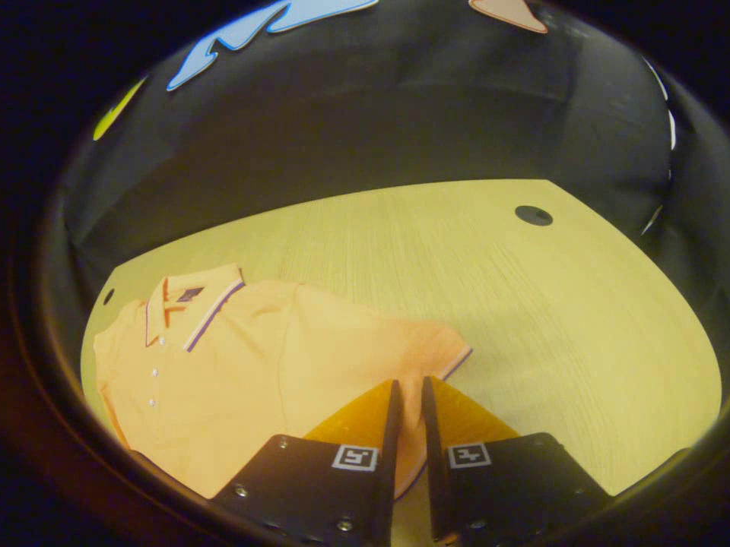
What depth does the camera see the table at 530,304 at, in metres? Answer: Close to 0.161 metres.
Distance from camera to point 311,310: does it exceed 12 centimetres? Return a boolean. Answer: true
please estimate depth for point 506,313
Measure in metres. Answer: About 0.160 metres from the camera.
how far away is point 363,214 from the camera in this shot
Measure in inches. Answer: Estimated at 11.8 inches.
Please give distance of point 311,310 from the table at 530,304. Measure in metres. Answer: It's about 0.183 metres.
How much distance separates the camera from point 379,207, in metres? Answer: Roughly 0.308 metres.
